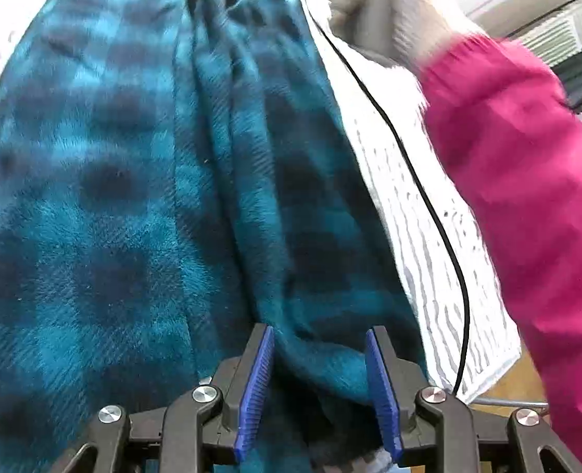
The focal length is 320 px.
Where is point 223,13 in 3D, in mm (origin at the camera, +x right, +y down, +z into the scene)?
(-56, -175, 203)

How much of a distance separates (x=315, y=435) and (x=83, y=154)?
0.607 ft

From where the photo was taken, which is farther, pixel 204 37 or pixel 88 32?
pixel 204 37

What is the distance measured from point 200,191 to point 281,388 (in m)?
0.11

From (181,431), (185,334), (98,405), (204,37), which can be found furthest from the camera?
(204,37)

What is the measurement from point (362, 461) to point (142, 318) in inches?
7.06

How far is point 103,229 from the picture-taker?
128mm

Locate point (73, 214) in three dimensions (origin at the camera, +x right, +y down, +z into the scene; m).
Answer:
(-0.099, -0.011, 0.120)

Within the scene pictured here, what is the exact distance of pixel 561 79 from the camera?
1.57 m

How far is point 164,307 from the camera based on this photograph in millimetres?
134

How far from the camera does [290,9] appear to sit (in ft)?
0.90

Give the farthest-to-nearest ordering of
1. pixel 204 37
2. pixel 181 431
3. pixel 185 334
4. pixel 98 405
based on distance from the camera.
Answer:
pixel 204 37 > pixel 185 334 > pixel 98 405 > pixel 181 431

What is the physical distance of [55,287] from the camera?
0.11 m

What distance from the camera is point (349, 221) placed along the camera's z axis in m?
0.20

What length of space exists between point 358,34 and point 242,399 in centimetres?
19.3

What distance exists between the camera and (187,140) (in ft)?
0.55

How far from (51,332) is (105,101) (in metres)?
0.12

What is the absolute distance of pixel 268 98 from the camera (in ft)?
0.65

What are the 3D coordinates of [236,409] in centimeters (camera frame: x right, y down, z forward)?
(-1.5, 4.3, 7.2)

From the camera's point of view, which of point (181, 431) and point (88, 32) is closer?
point (181, 431)

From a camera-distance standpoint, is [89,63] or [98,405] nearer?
[98,405]

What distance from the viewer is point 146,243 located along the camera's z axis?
0.456 feet

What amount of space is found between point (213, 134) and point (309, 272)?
95mm
